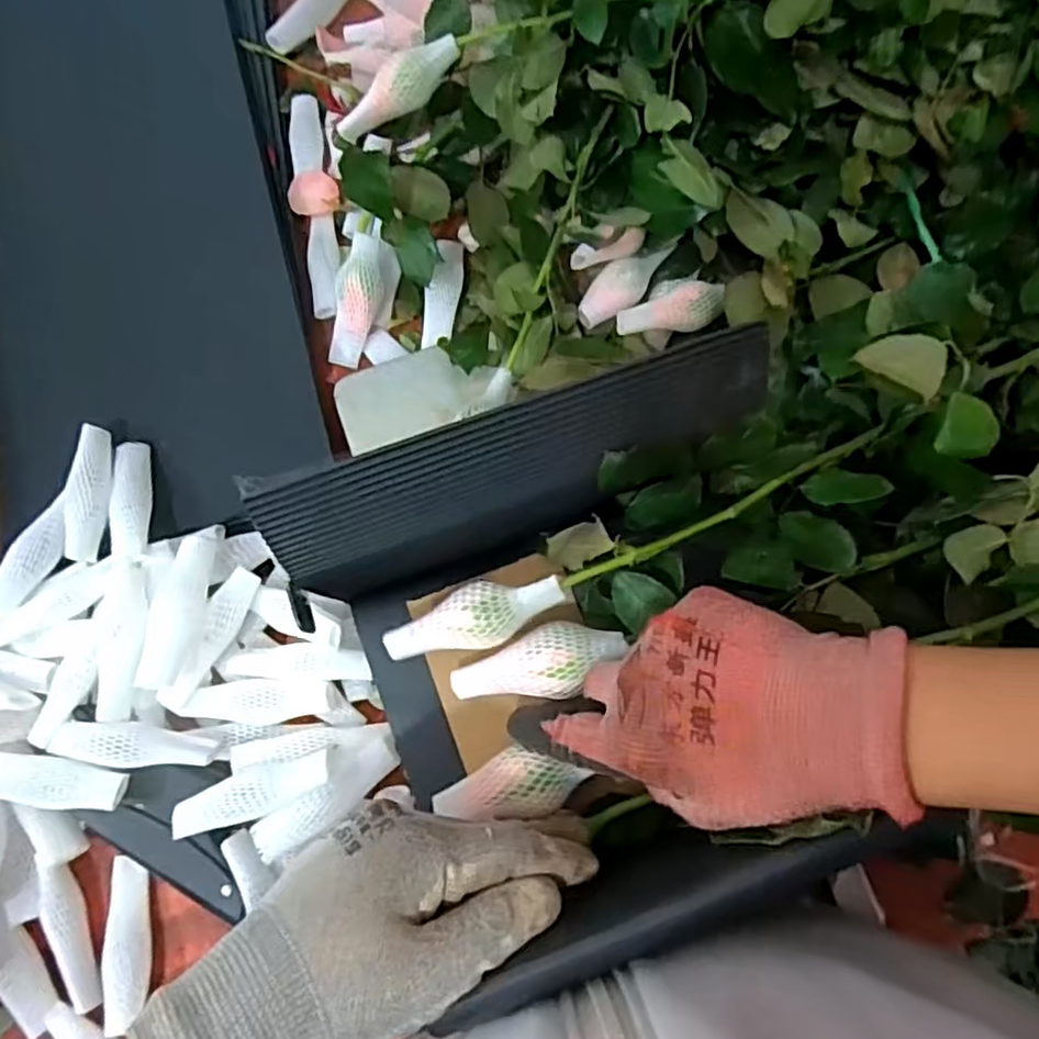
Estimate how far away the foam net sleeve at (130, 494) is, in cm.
44.6
